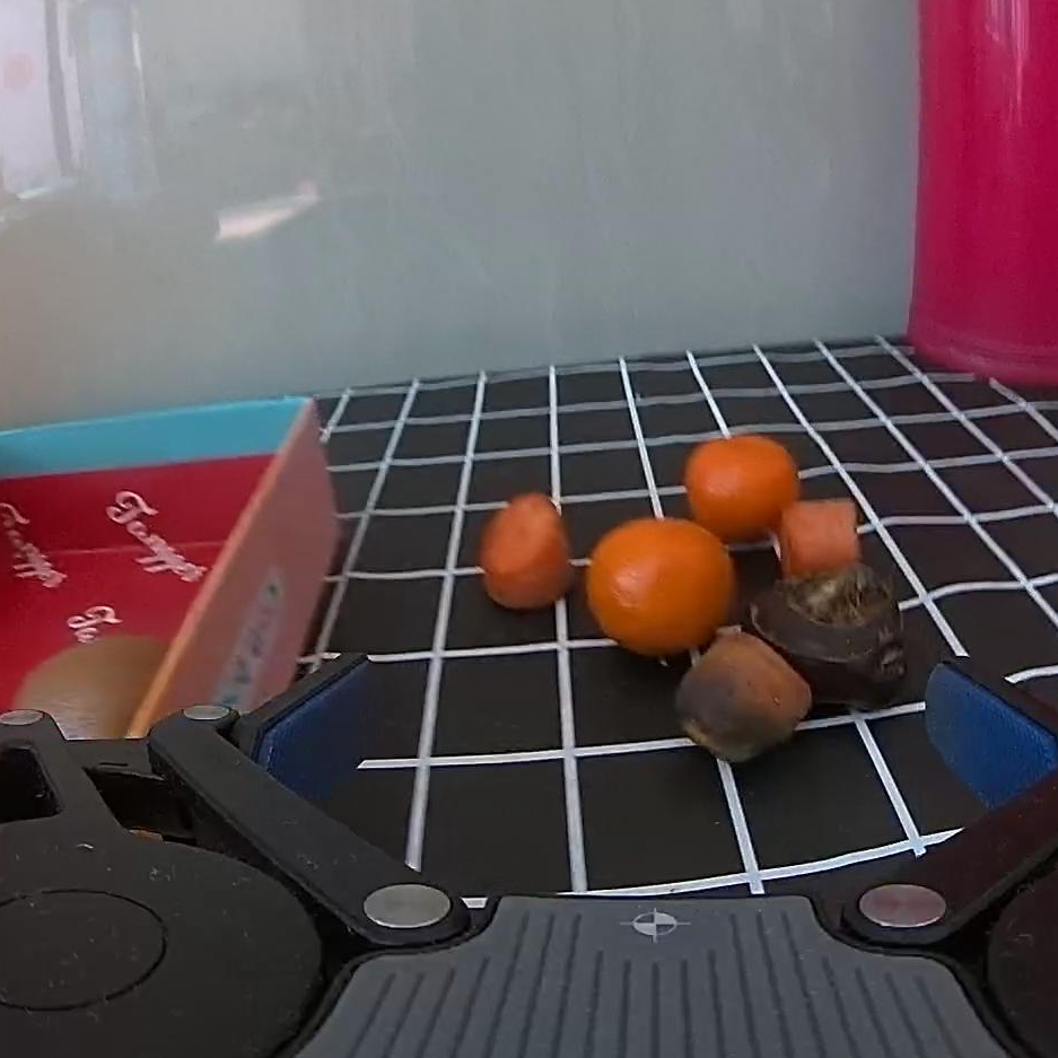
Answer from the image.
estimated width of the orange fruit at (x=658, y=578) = 0.04 meters
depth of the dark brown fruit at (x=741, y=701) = 0.20 meters
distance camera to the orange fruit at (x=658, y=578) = 0.23 meters
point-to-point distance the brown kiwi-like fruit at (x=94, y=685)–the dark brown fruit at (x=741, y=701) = 0.16 meters
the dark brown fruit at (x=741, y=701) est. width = 0.03 meters
